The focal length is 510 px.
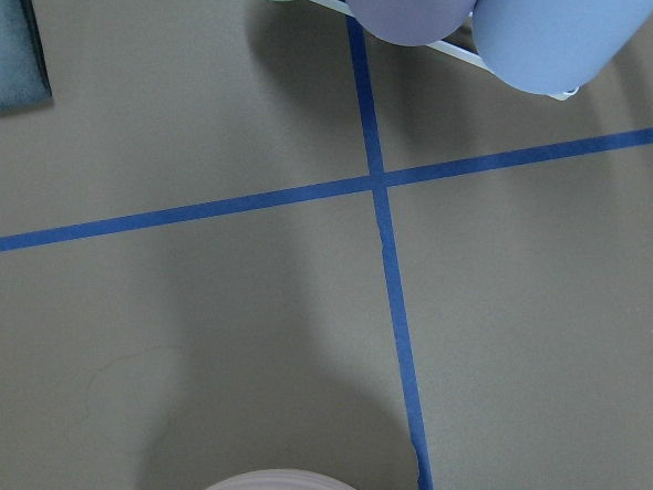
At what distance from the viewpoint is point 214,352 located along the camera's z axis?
36.1 cm

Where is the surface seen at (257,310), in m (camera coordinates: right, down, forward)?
(-0.048, 0.045, 0.357)

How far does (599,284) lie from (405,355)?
0.450 feet

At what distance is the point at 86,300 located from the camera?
368mm

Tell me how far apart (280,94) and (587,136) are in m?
0.21

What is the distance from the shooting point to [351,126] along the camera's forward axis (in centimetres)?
34.6

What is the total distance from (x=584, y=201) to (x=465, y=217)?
0.08 meters

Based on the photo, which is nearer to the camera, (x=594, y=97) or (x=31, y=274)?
(x=594, y=97)

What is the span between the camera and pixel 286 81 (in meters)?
0.35

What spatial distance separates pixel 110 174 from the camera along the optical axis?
1.187 ft

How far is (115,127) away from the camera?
0.36m

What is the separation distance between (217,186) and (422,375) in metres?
0.19

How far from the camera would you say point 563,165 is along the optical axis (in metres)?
0.34

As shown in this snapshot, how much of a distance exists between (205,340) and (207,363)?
16 mm

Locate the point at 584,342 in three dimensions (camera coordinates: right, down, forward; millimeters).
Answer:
(173, 65, 339)

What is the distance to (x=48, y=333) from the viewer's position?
0.37 m

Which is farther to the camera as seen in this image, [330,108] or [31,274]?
[31,274]

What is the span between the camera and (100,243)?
365 mm

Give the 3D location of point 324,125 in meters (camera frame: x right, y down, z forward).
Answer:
(-0.001, -0.081, 0.348)

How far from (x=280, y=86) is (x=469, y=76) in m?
0.13
